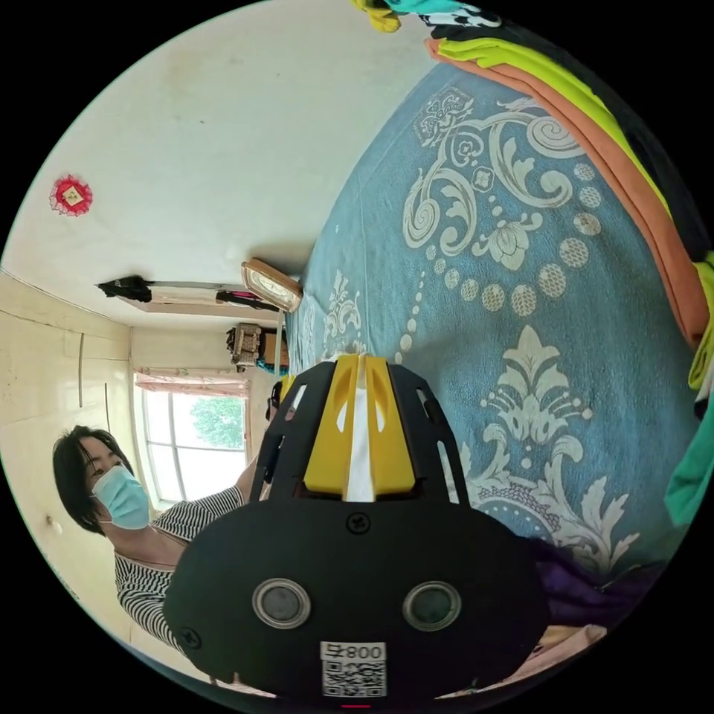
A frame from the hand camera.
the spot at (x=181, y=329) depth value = 2766mm.
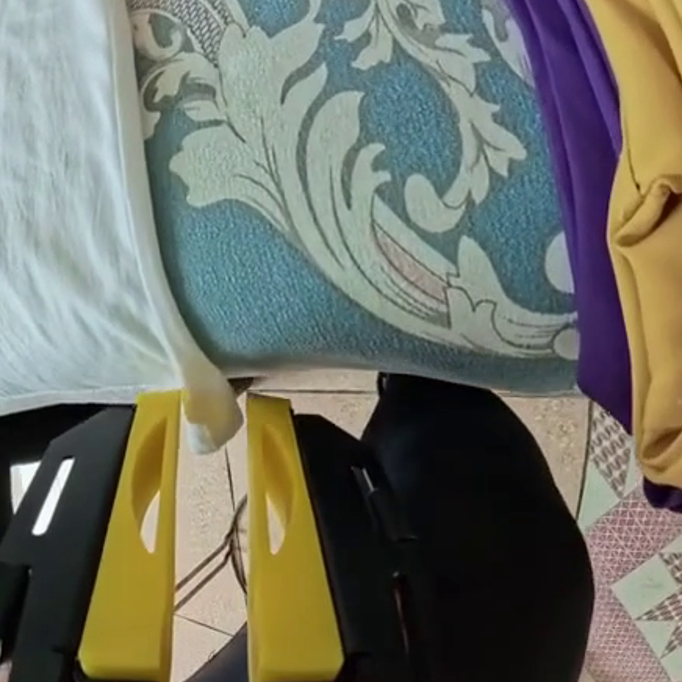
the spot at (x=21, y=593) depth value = 50mm.
